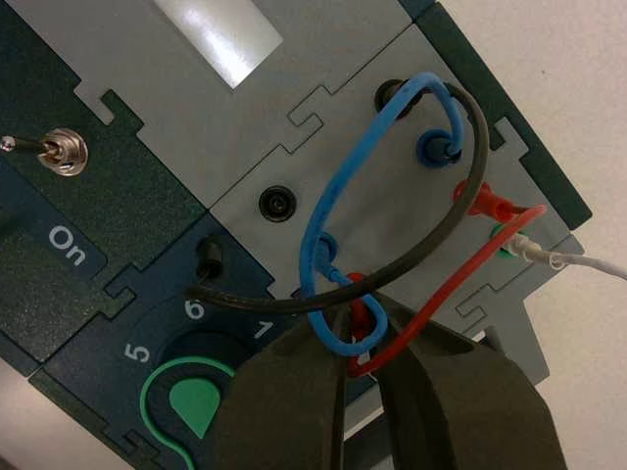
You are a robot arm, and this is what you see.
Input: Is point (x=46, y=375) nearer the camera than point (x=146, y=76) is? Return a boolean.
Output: false
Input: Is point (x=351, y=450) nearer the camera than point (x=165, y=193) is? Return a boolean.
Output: false
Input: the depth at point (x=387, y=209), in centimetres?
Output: approximately 15.5 centimetres
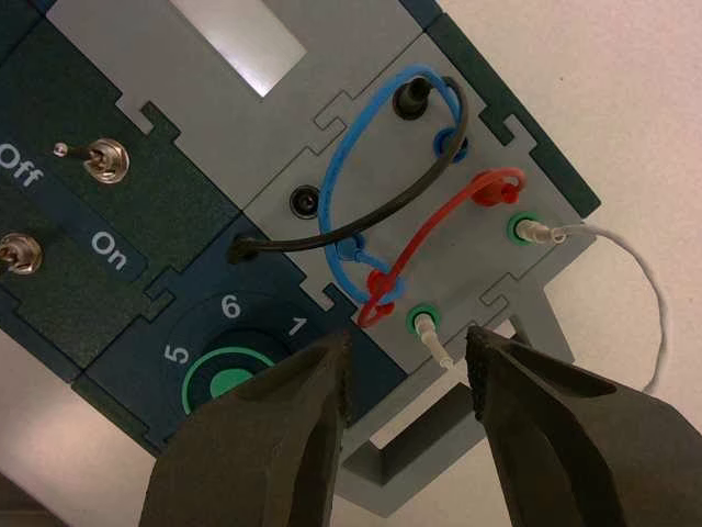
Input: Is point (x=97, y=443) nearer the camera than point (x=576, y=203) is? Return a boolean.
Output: false
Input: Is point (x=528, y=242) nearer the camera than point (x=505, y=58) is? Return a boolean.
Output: true
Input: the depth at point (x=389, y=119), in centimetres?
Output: approximately 18.0 centimetres
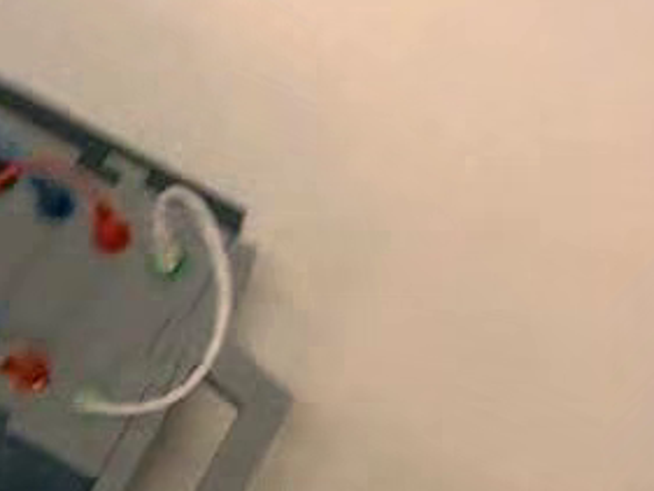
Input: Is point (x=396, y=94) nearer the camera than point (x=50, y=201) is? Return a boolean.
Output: false
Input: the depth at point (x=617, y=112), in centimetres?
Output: approximately 48.0 centimetres
